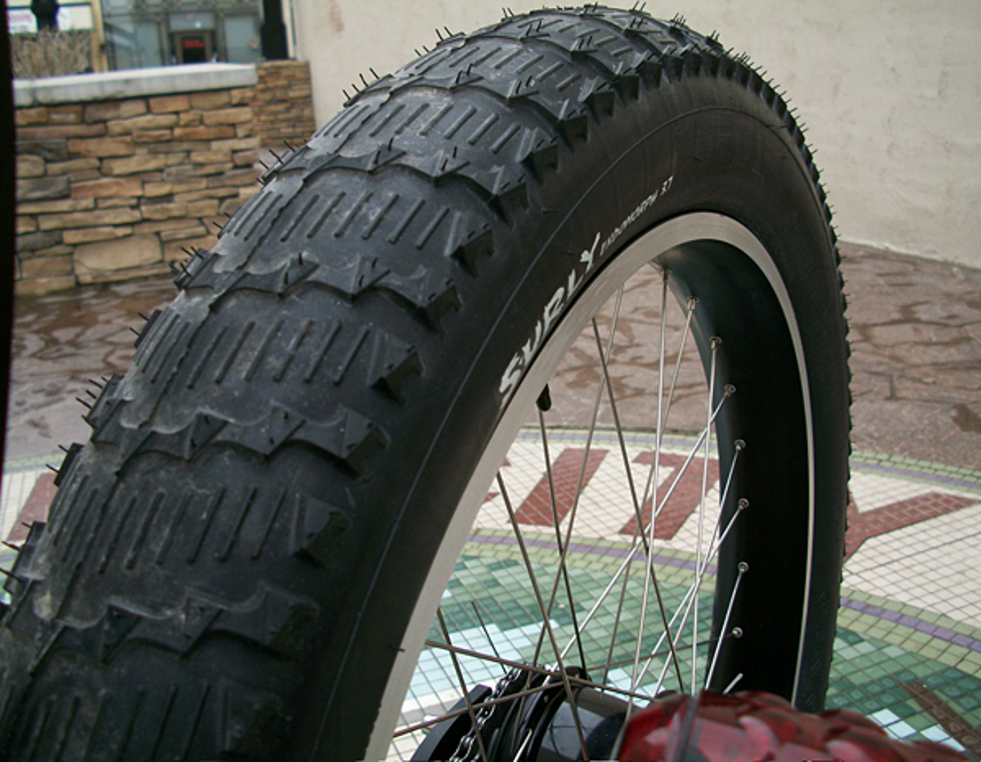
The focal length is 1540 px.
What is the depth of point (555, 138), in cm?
55.0
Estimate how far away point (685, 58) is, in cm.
59.5
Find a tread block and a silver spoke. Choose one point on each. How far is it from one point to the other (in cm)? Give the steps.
Tread block: at (257, 435), depth ≈ 51.5 cm
Silver spoke: at (653, 519), depth ≈ 64.1 cm
Gap across the image ≈ 15.0 cm
Depth gap = 64.1 - 51.5 = 12.6 cm
Total distance = √(gap across the image² + depth gap²) = √(15.0² + 12.6²) = 19.6 cm
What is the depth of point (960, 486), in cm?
93.1
